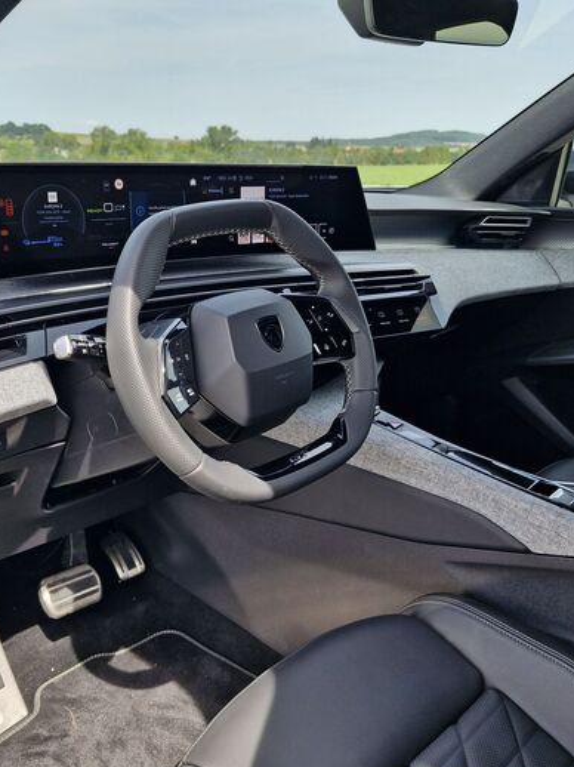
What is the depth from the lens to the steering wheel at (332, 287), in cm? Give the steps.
Edge pixels: (241, 199), (241, 502)
True size across the view: about 32.8 cm
Size in pixels = 502 - 199 = 303 px
Focal length: about 720 px
Depth = focal length * true size / size in pixels = 720 * 32.8 / 303 = 77.9 cm
